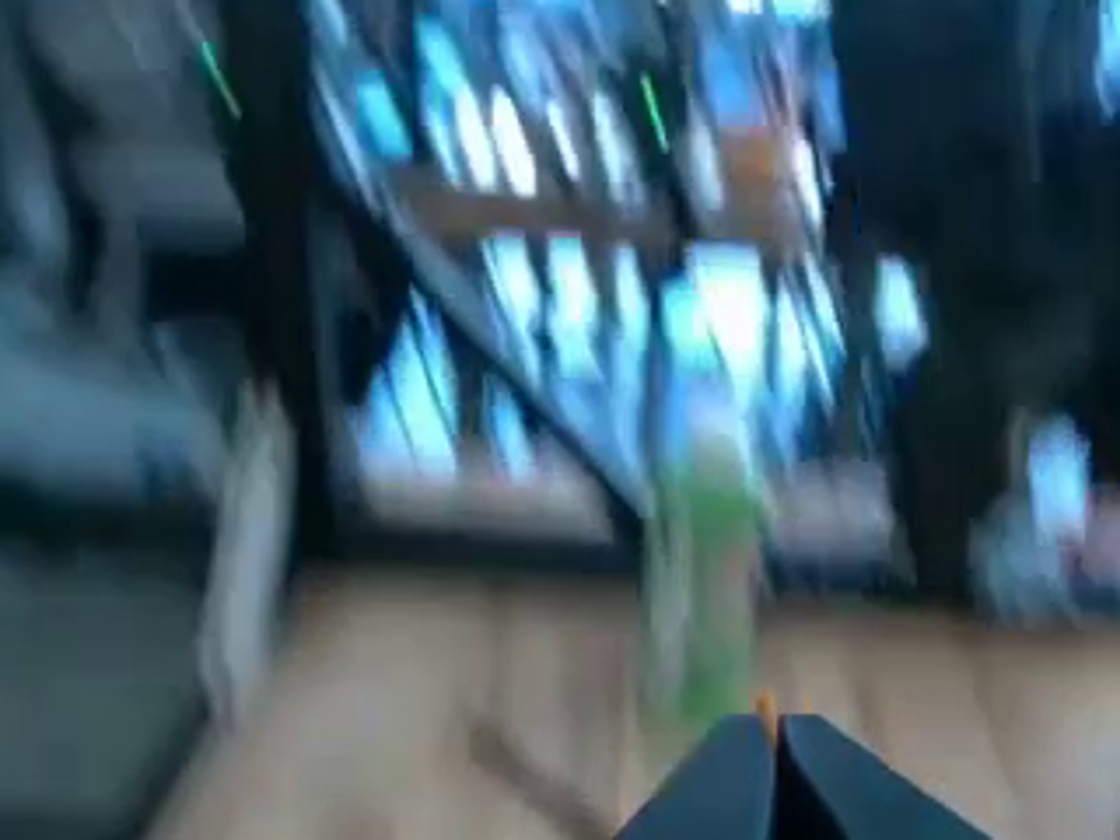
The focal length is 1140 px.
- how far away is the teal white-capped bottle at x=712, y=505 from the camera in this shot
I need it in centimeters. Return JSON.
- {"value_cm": 48.9}
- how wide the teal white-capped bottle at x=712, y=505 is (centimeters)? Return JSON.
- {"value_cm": 5.0}
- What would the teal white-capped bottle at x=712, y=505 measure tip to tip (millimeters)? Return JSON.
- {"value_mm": 154}
